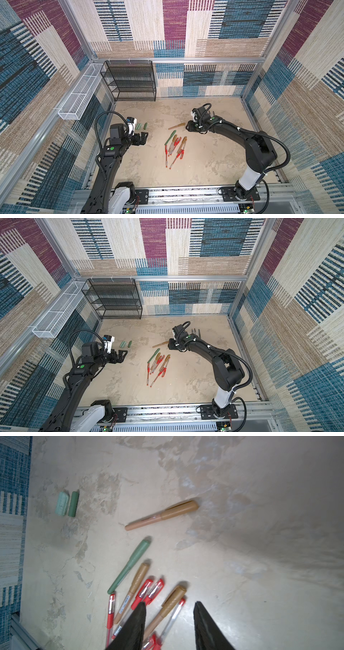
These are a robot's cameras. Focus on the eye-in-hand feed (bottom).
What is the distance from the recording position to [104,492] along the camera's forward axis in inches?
10.30

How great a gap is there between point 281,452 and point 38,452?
0.627m

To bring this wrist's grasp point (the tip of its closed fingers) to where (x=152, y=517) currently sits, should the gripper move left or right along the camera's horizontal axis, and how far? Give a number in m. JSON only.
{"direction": "left", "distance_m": 0.028}

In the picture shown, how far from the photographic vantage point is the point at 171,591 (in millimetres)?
197

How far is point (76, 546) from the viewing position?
301 millimetres

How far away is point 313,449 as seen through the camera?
13.1cm

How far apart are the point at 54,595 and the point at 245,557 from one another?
483 mm

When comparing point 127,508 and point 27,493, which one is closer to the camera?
point 127,508

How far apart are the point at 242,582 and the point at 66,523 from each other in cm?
41.2

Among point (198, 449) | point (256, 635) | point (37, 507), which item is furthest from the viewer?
point (37, 507)

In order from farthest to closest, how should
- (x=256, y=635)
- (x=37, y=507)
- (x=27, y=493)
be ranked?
(x=27, y=493), (x=37, y=507), (x=256, y=635)

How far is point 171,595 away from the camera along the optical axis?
0.191 m

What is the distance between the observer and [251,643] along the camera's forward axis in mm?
153

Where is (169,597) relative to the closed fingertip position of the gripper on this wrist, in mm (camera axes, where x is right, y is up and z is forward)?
(0, -34, 98)

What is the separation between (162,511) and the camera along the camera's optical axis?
8.01 inches

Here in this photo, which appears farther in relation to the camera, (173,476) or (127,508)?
(127,508)

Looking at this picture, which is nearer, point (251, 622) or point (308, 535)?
point (308, 535)

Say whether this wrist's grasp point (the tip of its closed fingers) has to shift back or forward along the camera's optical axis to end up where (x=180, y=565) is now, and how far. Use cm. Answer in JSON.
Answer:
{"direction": "forward", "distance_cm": 9.6}

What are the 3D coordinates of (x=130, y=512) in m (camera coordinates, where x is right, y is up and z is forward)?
(-0.075, 0.051, 0.232)

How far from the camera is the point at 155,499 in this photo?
0.690ft

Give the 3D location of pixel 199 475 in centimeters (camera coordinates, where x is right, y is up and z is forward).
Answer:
(4.4, 9.2, 17.9)

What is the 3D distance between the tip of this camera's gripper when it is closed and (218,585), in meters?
0.101

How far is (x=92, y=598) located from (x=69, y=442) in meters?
0.379

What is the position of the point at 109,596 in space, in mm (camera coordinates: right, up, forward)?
(-127, -109, 255)

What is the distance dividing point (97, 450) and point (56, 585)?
0.354 m

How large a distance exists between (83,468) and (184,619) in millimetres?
378

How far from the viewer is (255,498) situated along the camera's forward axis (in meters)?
0.152
